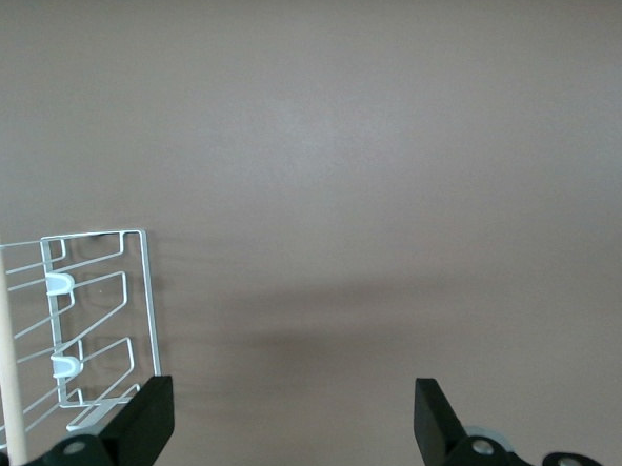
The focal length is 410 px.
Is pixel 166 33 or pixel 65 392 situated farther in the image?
pixel 65 392

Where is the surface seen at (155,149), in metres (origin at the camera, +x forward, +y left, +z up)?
(0.528, 0.200, 0.107)

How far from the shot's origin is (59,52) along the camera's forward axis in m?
0.520

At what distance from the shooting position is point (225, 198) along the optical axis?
531mm

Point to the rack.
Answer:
[77,329]

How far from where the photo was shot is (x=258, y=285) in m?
0.540

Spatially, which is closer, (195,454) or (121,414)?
(121,414)

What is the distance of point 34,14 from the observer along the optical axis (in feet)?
1.696

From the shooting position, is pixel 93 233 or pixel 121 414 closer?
pixel 121 414

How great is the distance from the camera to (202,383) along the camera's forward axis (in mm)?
553

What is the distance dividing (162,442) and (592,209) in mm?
576

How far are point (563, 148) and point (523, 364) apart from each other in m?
0.291

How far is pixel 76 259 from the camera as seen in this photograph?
0.541 m

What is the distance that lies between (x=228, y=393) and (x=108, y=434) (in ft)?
1.534

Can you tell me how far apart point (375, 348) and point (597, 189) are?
0.359 metres

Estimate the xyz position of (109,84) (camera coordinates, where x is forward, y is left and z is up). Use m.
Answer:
(0.522, 0.256, 0.189)

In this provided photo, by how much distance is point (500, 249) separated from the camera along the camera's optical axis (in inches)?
20.81

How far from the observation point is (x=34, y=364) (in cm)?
55.5
